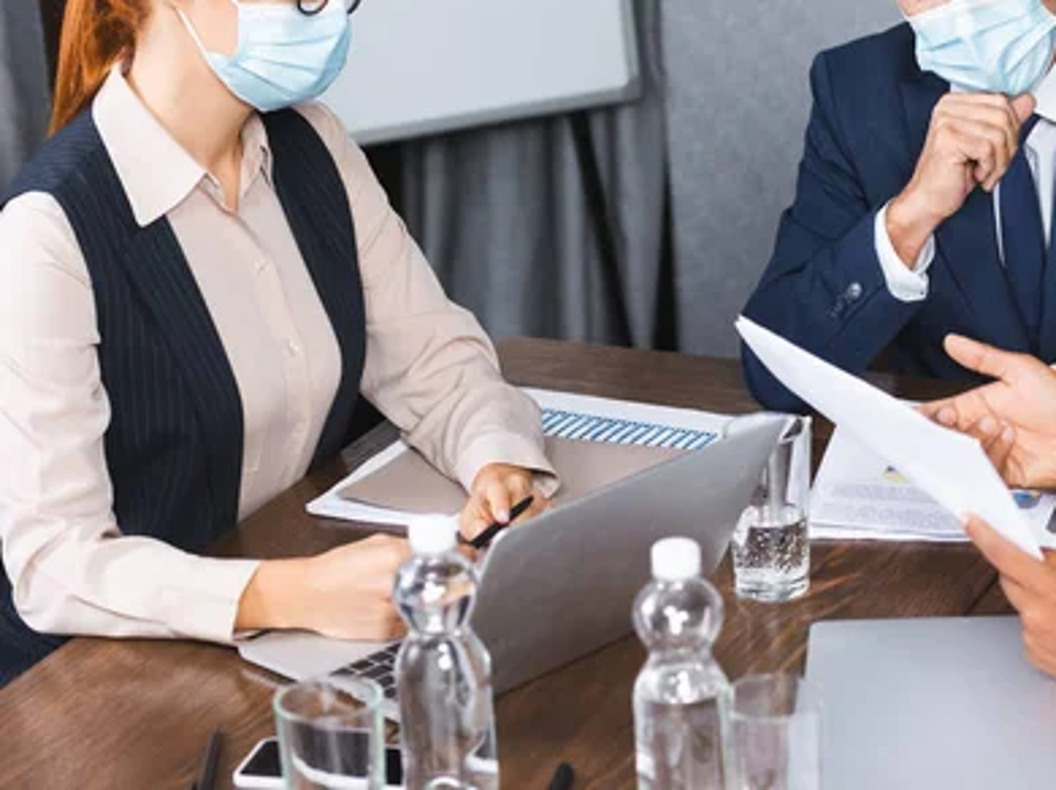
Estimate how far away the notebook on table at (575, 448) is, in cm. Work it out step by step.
Edge pixels: (315, 498), (725, 432)
Physical size ≈ 37.9 cm
Size in pixels = sqrt((725 - 315)^2 + (498 - 432)^2) = 415 px
Focal length ≈ 2070 px
Depth = focal length * physical size / size in pixels = 2070 * 37.9 / 415 = 189.0 cm
